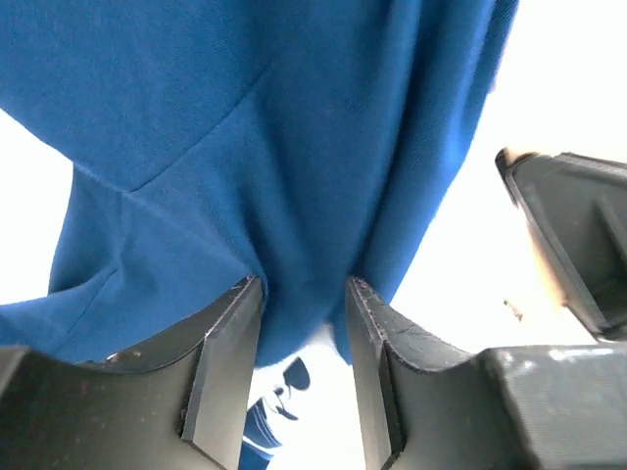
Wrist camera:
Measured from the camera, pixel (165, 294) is 183 mm away.
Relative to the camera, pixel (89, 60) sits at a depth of 129 mm.
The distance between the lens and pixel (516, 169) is 140 mm.
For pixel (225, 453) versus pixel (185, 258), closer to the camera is pixel (225, 453).
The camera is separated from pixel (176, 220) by 156 mm.
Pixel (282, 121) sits 133 mm from the camera.
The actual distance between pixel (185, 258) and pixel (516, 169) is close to 138 mm.
